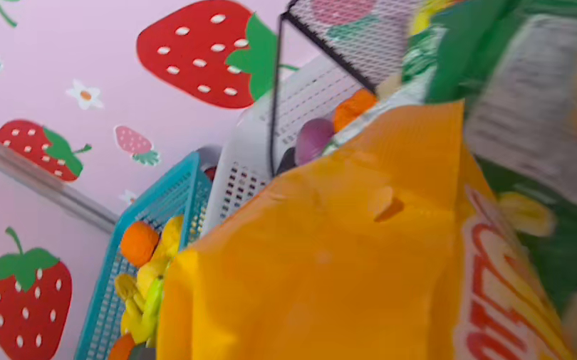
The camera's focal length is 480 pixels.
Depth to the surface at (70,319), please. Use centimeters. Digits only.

84.7

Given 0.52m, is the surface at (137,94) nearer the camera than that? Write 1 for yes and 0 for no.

0

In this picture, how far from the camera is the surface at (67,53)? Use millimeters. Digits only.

603

